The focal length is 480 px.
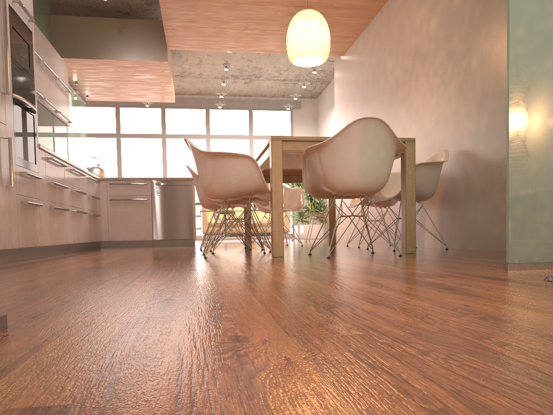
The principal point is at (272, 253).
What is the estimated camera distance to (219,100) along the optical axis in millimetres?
11214

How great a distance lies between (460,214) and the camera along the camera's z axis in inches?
160

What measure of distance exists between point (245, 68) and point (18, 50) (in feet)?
21.4

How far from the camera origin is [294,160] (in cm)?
413

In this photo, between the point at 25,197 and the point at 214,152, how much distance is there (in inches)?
56.7

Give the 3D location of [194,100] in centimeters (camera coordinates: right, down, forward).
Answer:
(-184, -358, 1112)

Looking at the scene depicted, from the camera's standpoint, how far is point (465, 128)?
3.96 meters

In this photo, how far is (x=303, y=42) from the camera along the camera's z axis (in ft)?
14.0

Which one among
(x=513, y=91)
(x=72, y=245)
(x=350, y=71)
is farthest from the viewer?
(x=350, y=71)

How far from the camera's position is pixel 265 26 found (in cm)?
608

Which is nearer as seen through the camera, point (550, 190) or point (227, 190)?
point (550, 190)

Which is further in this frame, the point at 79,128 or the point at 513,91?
the point at 79,128

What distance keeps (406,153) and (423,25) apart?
2.08 meters

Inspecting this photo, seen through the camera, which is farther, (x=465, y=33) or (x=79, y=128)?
(x=79, y=128)

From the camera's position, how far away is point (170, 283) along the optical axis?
1.65 meters

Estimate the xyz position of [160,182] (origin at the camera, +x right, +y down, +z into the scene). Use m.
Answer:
(-1.45, -0.92, 6.15)

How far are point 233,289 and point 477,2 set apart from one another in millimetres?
3564

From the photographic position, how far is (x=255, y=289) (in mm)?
1423

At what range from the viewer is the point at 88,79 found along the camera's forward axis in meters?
7.50

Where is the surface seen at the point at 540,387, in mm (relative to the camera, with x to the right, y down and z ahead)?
(287, 143, 511)

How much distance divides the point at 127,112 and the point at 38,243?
807 centimetres

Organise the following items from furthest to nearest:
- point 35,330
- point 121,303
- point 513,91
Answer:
point 513,91 → point 121,303 → point 35,330

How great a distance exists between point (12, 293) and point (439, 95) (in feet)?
13.3
